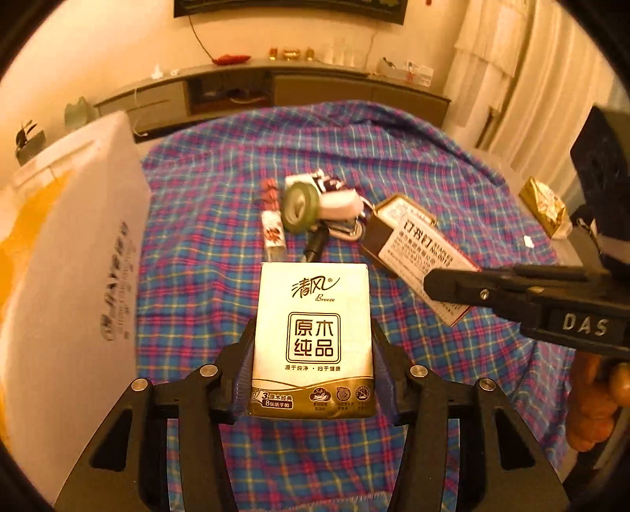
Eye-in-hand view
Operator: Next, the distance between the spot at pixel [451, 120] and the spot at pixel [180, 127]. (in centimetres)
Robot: 184.2 cm
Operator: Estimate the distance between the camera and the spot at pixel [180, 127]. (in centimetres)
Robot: 122.1 cm
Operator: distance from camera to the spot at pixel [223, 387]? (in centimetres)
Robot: 7.0 cm
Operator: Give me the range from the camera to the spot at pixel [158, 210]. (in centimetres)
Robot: 23.9 cm
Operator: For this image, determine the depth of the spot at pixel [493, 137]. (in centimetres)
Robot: 128.3 cm
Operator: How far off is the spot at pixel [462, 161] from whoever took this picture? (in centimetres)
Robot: 34.4 cm
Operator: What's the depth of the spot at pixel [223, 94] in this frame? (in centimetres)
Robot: 114.4 cm
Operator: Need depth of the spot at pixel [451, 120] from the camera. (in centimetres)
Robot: 129.4 cm
